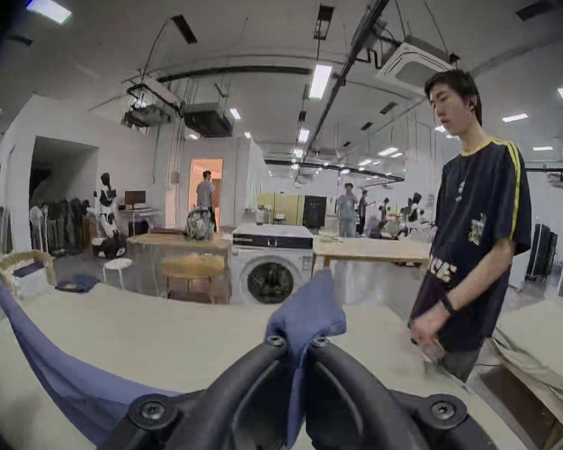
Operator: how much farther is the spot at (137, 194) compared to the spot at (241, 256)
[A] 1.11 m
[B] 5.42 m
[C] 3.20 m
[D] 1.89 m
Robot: C
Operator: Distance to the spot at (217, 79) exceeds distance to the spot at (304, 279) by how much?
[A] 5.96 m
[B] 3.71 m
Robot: B
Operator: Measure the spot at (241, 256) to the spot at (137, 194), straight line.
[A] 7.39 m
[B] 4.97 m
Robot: B
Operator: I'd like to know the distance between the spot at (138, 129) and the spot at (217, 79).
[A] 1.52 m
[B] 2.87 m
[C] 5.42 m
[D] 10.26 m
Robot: B
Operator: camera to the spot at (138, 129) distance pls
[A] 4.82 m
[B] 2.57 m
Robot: A
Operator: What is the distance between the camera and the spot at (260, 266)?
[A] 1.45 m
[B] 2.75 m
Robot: A
